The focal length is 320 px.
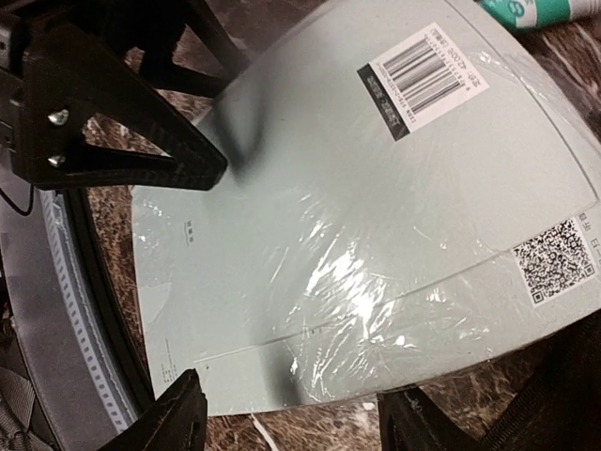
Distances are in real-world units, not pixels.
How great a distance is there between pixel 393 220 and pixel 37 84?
0.369 feet

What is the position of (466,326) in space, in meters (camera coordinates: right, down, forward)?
(0.044, 0.025, 0.070)

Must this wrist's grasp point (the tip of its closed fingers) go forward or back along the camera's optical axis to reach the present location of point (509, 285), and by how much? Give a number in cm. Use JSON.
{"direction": "back", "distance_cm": 2.9}

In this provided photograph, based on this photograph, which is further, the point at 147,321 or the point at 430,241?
the point at 147,321

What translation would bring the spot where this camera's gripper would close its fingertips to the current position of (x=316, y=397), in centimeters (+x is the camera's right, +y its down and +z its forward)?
(0.8, 0.4, 0.1)

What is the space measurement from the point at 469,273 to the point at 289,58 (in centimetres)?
10.5

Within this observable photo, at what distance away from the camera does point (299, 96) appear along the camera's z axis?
0.116 meters

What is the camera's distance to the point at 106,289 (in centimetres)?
25.7

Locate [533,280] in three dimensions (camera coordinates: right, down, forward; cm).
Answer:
(5.7, 1.3, 6.0)

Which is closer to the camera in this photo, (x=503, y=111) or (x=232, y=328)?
(x=503, y=111)

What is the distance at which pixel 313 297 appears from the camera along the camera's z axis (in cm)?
10.1

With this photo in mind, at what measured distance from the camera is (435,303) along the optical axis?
3.02 inches

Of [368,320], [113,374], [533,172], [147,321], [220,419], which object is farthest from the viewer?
[113,374]

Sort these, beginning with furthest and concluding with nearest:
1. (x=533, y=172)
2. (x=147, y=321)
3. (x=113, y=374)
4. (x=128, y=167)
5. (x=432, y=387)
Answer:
(x=113, y=374)
(x=147, y=321)
(x=432, y=387)
(x=128, y=167)
(x=533, y=172)

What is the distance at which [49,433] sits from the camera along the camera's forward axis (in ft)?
1.720

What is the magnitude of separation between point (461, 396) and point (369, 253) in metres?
0.097

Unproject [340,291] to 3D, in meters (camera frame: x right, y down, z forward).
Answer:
(0.015, 0.020, 0.095)

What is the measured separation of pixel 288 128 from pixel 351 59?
0.035 m

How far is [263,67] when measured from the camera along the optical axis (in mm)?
131

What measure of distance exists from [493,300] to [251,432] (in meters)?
0.182

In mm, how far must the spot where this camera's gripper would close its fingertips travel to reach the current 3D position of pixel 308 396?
8

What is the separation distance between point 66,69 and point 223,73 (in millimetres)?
128

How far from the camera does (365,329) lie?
0.289 ft

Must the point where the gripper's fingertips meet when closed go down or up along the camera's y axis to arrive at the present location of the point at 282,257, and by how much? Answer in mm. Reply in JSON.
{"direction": "up", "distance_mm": 41}

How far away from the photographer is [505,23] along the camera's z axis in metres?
0.094

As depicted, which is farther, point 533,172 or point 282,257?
point 282,257

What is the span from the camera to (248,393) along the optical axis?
114mm
